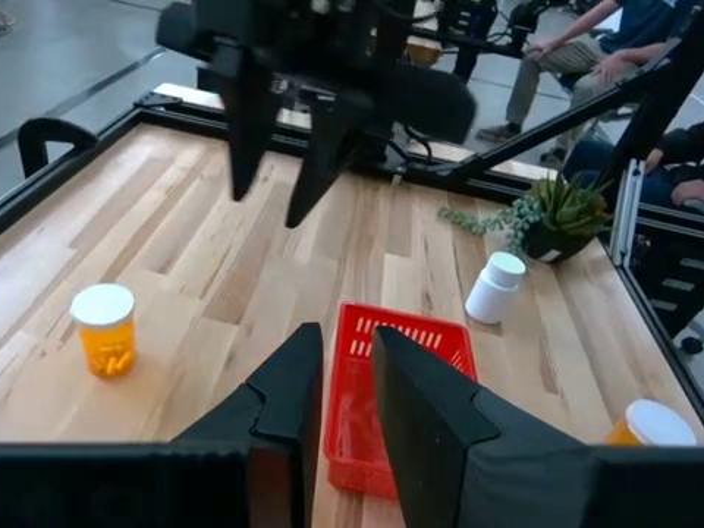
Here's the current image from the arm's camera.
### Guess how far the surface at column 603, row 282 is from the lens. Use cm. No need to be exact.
64 cm

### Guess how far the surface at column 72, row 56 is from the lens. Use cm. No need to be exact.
310 cm

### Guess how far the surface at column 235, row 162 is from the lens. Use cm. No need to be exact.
28 cm

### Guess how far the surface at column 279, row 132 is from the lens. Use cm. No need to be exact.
77 cm

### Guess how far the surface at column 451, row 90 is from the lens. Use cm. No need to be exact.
22 cm

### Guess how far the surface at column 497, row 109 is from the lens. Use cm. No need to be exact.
350 cm

